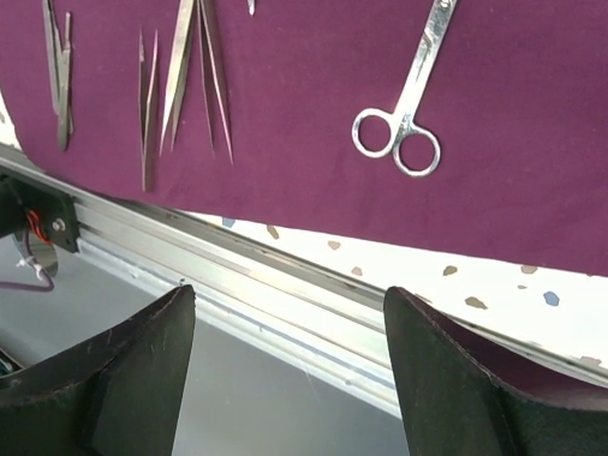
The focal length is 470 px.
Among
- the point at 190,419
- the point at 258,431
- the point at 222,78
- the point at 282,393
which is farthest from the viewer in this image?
the point at 190,419

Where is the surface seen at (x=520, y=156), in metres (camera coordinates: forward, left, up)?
(0.236, -0.108, 0.035)

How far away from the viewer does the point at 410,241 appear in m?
0.290

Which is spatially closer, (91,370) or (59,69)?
(91,370)

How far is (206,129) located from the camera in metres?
0.340

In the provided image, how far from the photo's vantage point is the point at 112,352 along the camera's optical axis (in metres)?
0.087

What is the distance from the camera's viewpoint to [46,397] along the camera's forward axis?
0.193 feet

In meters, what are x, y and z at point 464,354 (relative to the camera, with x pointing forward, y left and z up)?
(0.087, -0.030, -0.023)

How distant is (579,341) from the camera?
0.262 metres

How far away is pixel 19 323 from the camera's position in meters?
0.702

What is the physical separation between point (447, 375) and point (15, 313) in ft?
2.537

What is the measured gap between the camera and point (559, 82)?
21.5 cm

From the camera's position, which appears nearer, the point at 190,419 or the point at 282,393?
the point at 282,393

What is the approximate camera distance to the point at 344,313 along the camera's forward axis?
0.349 m

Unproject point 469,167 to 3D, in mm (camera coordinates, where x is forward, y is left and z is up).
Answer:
(252, -87, 32)

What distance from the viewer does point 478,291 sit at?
28.2cm

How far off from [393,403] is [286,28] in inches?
10.69

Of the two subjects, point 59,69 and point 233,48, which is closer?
point 233,48

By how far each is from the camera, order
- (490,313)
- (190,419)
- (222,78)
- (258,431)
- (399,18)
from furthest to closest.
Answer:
(190,419)
(258,431)
(222,78)
(490,313)
(399,18)

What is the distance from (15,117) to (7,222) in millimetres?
114

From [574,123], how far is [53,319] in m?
0.642

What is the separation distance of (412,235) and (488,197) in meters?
0.052

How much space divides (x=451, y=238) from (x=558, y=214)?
0.189 ft
